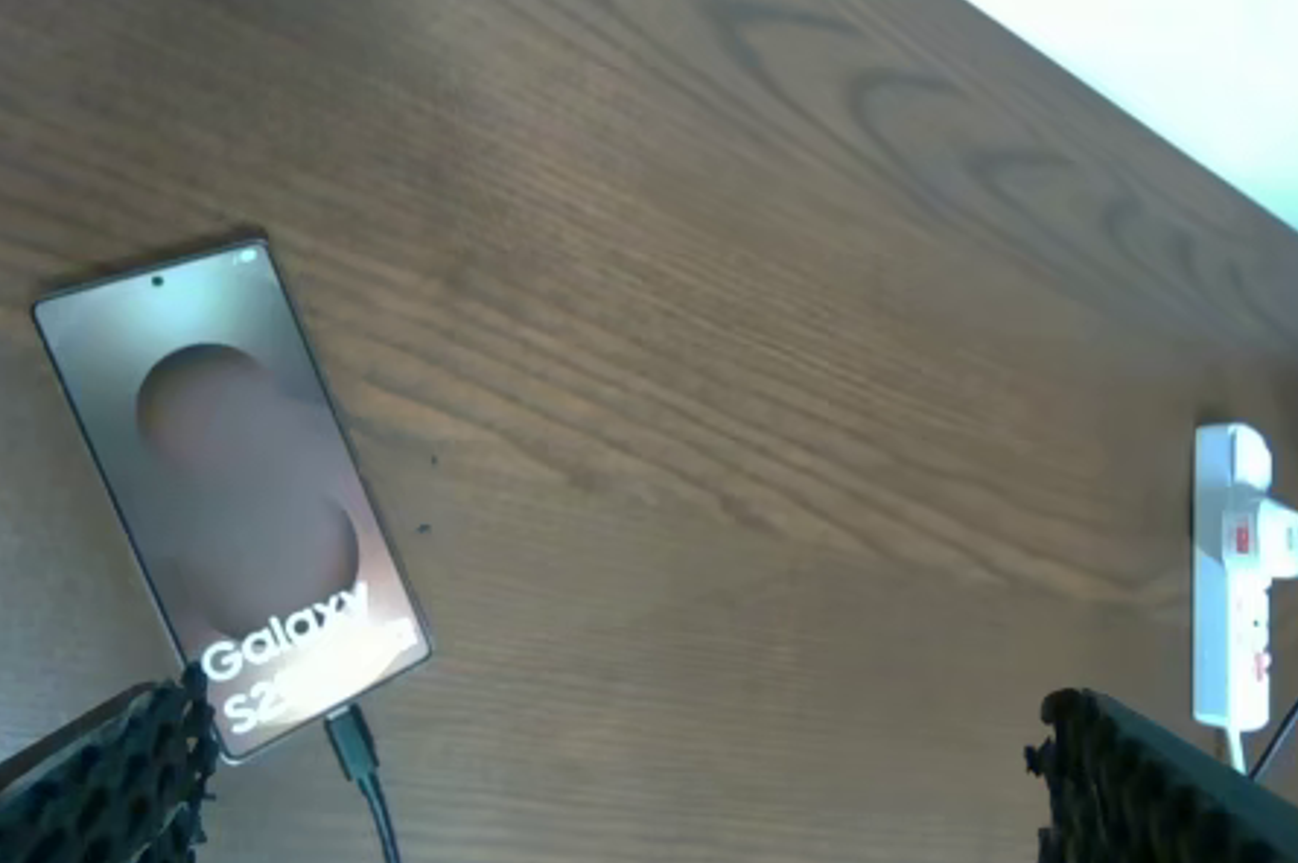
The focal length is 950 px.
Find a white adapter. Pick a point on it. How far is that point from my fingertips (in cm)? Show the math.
Where the fingertips would meet: at (640, 742), depth: about 9.5 cm
White adapter: at (1255, 549), depth: about 61.3 cm
Forward = object depth - fingertip depth = 61.3 - 9.5 = 51.8 cm
Right of the fingertips: about 39.6 cm
Down from the fingertips: about 6.0 cm
Distance = sqrt(forward^2 + right^2 + down^2) = sqrt(51.8^2 + 39.6^2 + 6.0^2) = 65.5 cm
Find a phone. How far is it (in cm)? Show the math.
Position in the image: (196, 392)
Edges: (145, 268), (330, 709)
Size in the image = sqrt((330 - 145)^2 + (709 - 268)^2) = 478 px
Physical size: about 16.1 cm
Depth = focal length * physical size / size in the image = 950 * 16.1 / 478 = 32.0 cm
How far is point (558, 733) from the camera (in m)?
0.382
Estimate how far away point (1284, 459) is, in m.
0.751
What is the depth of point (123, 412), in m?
0.303
